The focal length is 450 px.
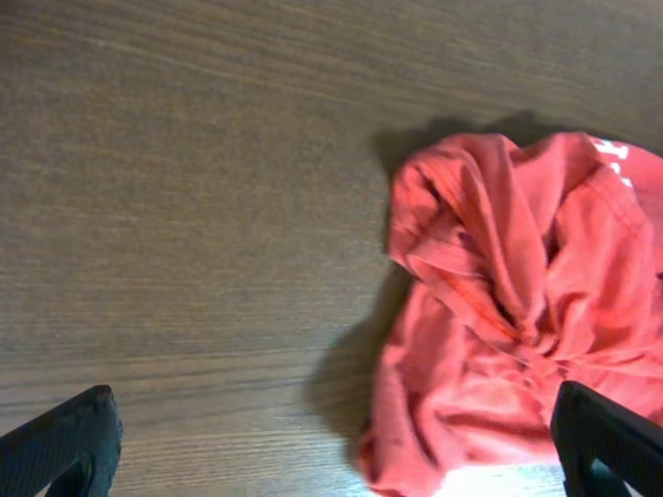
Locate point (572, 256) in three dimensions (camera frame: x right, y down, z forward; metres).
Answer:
(0.144, 0.005, 0.265)

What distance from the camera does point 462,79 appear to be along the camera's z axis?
0.27 m

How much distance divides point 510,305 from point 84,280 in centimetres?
20.8

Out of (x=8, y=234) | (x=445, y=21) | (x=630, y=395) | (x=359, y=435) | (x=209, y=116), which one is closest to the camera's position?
(x=8, y=234)

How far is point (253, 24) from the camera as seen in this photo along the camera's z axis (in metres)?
0.23

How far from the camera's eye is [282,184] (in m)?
0.23

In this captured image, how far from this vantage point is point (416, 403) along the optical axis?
0.24 metres

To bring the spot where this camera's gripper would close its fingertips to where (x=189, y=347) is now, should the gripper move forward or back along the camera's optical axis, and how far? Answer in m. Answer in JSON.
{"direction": "forward", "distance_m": 0.122}

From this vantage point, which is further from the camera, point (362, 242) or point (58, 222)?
point (362, 242)

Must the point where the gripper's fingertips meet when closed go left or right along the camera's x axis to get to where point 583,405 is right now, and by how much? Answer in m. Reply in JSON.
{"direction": "right", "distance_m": 0.047}

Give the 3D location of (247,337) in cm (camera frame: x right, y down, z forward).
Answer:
(-4.2, 4.5, 22.7)

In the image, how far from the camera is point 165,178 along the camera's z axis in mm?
214

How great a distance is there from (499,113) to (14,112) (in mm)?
260

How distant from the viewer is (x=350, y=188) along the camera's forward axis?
24.6 centimetres

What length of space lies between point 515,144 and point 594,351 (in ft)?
0.46

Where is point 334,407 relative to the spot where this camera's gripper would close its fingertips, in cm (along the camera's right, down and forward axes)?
(0.1, 5.2, 14.7)

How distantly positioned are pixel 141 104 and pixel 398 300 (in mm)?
166

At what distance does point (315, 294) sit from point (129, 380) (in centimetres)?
9.8

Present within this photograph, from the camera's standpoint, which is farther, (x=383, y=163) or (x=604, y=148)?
(x=604, y=148)

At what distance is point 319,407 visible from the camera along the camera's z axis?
0.24m

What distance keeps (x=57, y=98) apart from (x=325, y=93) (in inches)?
4.99

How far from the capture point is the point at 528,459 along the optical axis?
0.27 meters

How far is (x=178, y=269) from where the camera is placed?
0.21 metres

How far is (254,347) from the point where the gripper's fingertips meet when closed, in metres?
0.14

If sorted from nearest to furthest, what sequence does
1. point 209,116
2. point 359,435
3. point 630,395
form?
point 209,116, point 359,435, point 630,395

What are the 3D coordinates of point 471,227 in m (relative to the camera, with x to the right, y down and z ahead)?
(0.075, -0.012, 0.240)

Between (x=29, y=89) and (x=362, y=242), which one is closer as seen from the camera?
(x=29, y=89)
